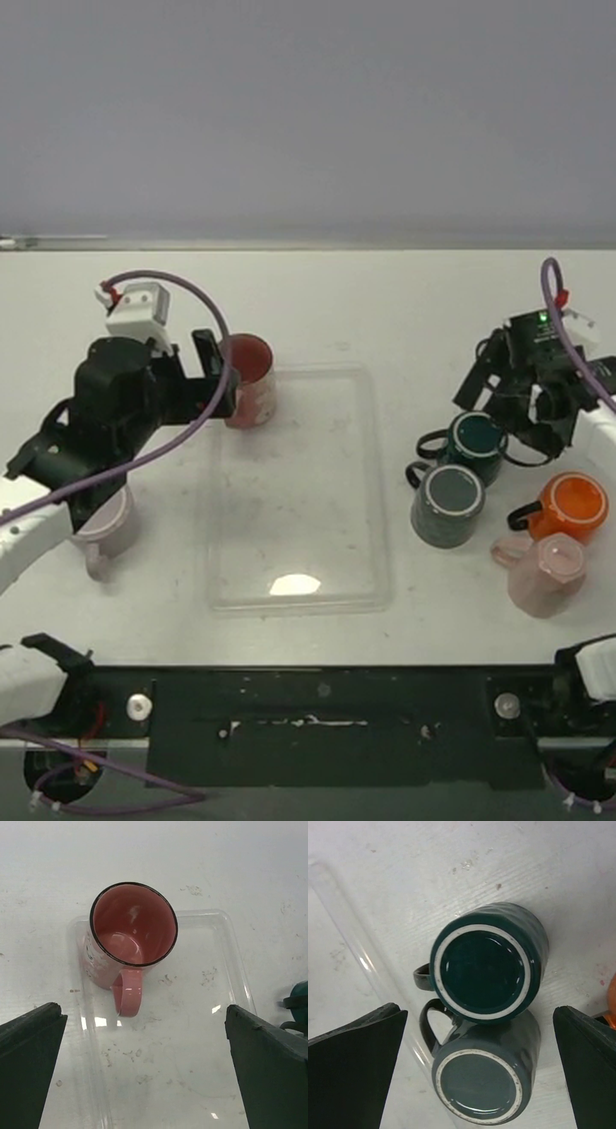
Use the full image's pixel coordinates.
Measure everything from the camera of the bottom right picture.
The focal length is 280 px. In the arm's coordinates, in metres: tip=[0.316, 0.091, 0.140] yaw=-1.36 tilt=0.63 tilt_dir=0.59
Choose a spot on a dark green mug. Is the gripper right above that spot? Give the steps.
Dark green mug: at (485, 961)
Where the gripper would land: (496, 981)
Error right in the image ~ -0.007 m
Error up in the image ~ 0.014 m
Image right, in the arm's axes = (cos(yaw), sin(yaw)) = (cos(-1.36), sin(-1.36)) = (0.209, -0.978)
Image up, in the arm's axes = (-sin(yaw), cos(yaw)) = (0.978, 0.209)
Move = error right * image right + error up * image up = -0.007 * (0.209, -0.978) + 0.014 * (0.978, 0.209) = (0.012, 0.010) m
Target = tip + move = (0.316, 0.091) + (0.012, 0.010) = (0.328, 0.101) m
Length of the move = sqrt(0.012**2 + 0.010**2) = 0.016 m
Lined up (within 0.02 m)? 0.016 < 0.02, so yes
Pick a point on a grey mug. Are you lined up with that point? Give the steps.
Grey mug: at (482, 1078)
Where the gripper would land: (496, 981)
Error right in the image ~ -0.009 m
Error up in the image ~ -0.080 m
Image right, in the arm's axes = (cos(yaw), sin(yaw)) = (cos(-1.36), sin(-1.36)) = (0.209, -0.978)
Image up, in the arm's axes = (-sin(yaw), cos(yaw)) = (0.978, 0.209)
Move = error right * image right + error up * image up = -0.009 * (0.209, -0.978) + (-0.080) * (0.978, 0.209) = (-0.080, -0.008) m
Target = tip + move = (0.316, 0.091) + (-0.080, -0.008) = (0.236, 0.083) m
Length of the move = sqrt((-0.080)**2 + (-0.008)**2) = 0.080 m
Lined up (within 0.02 m)? 0.080 >= 0.02, so no
